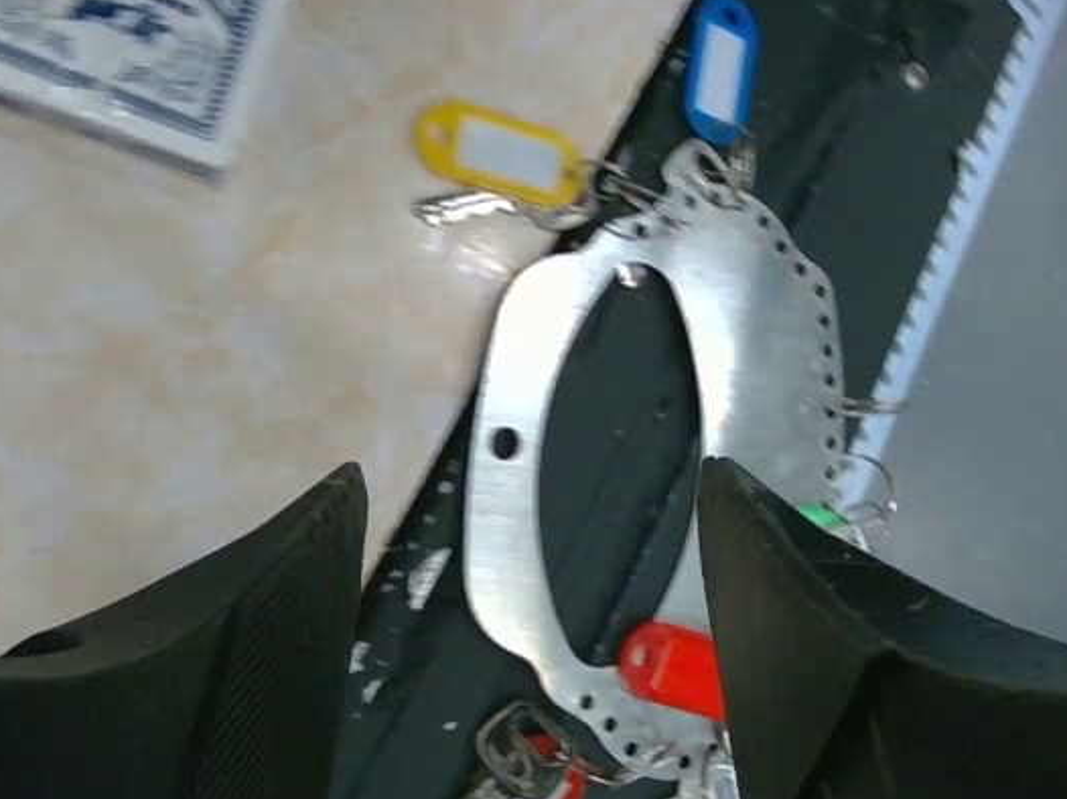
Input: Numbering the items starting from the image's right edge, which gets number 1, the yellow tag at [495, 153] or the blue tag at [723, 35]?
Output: the blue tag
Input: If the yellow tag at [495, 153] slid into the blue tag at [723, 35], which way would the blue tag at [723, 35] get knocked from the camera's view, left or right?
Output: right
